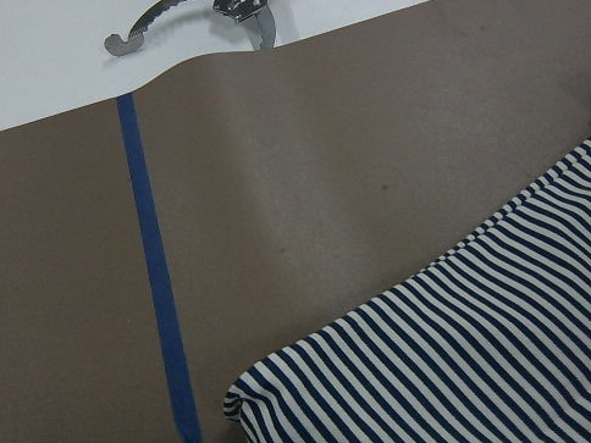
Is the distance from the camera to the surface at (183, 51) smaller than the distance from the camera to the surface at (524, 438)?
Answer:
No.
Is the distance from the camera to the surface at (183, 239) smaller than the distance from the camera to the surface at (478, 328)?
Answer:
No.
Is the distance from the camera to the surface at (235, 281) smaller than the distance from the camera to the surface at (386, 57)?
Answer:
Yes.
